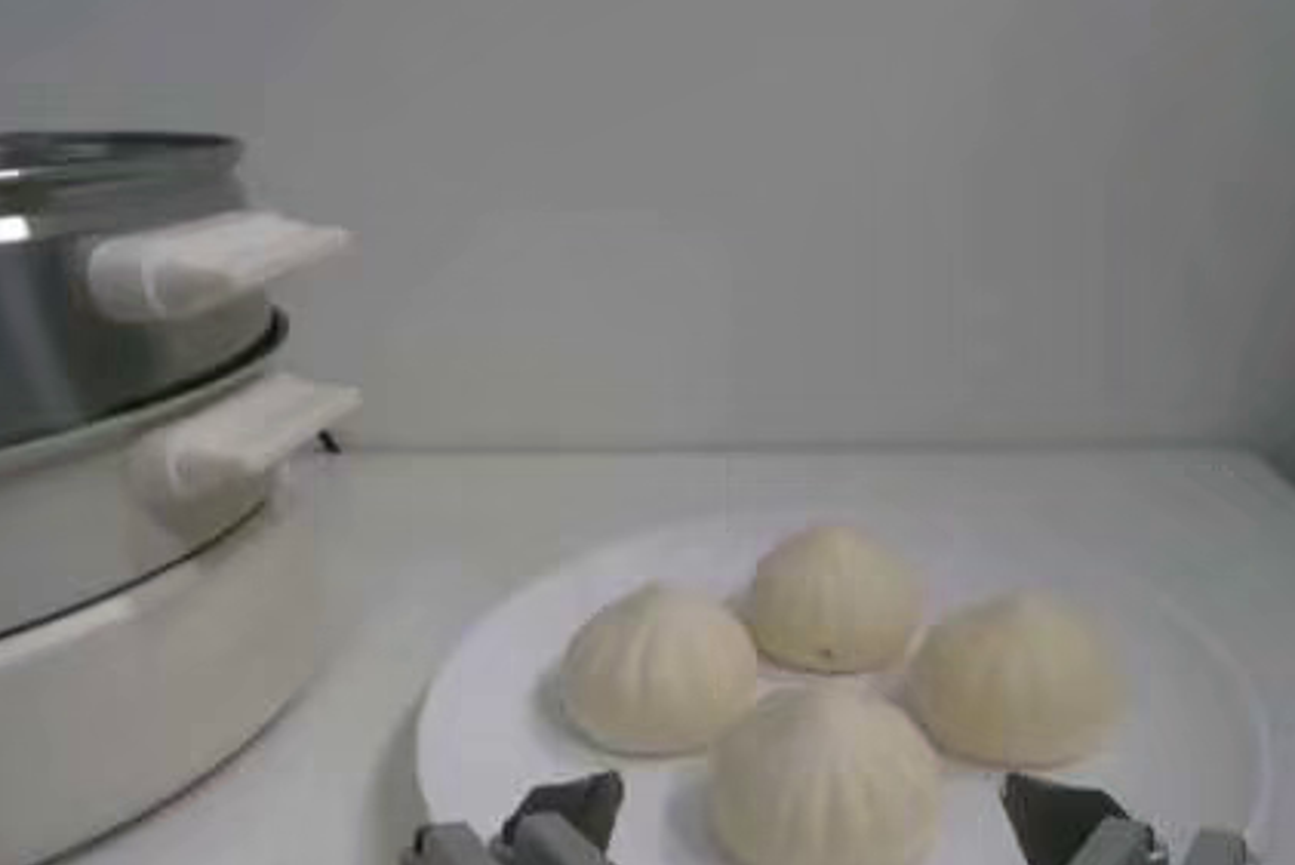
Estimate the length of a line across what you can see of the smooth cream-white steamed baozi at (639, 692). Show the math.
True span ≈ 7.0 cm
Opposite edges: (594, 738), (724, 607)
Span in pixels = √((724 - 594)² + (738 - 607)²) = 185 px
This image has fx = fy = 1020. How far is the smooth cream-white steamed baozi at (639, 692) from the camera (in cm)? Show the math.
Distance = focal length · true span / span in pixels = 1020 · 7.0 / 185 = 38.6 cm
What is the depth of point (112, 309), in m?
0.302
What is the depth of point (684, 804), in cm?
36.9
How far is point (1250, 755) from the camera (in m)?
0.381
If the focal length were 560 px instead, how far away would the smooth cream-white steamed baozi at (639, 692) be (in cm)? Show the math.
Distance = focal length · true span / span in pixels = 560 · 7.0 / 185 = 21.2 cm
